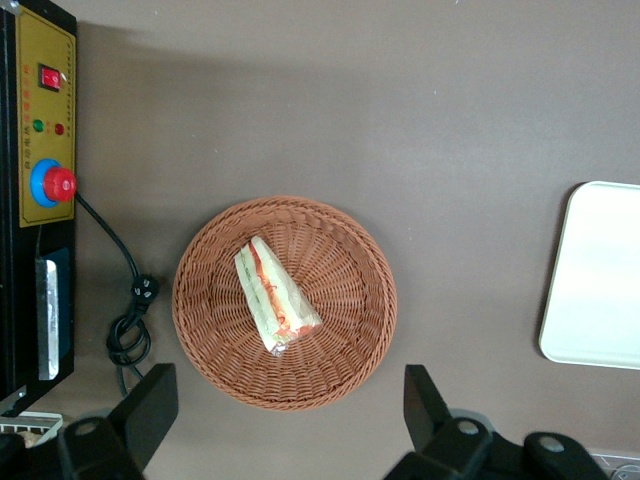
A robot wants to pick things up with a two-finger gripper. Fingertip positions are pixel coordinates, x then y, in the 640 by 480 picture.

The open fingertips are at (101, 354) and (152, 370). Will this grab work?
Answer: No

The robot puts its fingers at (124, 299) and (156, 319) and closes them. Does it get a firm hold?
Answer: Yes

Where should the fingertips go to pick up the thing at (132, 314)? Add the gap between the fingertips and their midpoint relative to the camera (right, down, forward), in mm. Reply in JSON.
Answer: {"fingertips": [[113, 311], [154, 320]], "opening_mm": 62, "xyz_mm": [-275, 103, 563]}

